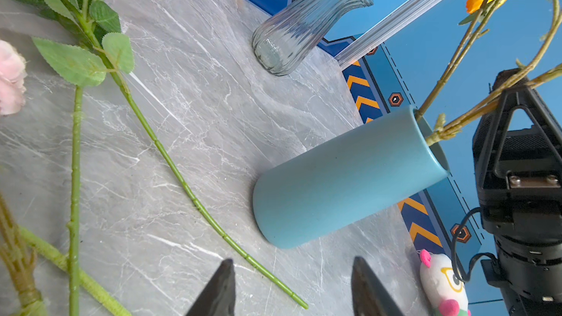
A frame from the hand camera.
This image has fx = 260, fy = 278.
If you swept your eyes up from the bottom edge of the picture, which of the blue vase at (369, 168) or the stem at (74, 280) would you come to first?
The stem.
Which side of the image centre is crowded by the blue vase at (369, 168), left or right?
Right.
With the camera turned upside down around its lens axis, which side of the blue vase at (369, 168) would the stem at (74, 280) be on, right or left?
Right.
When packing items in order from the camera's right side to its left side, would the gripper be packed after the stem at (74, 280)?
No.
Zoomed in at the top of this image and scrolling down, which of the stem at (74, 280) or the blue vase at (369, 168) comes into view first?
The blue vase.
